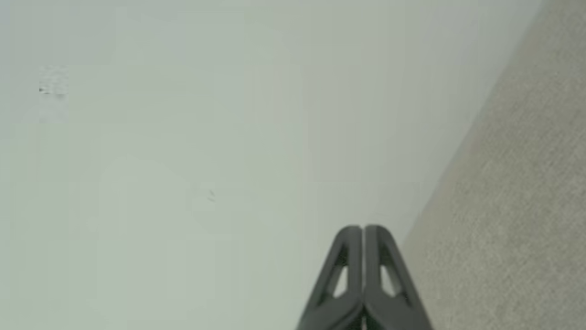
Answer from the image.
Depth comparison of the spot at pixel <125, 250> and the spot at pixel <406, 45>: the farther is the spot at pixel <125, 250>.
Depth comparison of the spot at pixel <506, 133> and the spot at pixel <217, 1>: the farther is the spot at pixel <217, 1>.
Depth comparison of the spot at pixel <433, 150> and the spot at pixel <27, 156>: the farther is the spot at pixel <27, 156>.
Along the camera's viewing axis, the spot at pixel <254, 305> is 86.2 cm out.
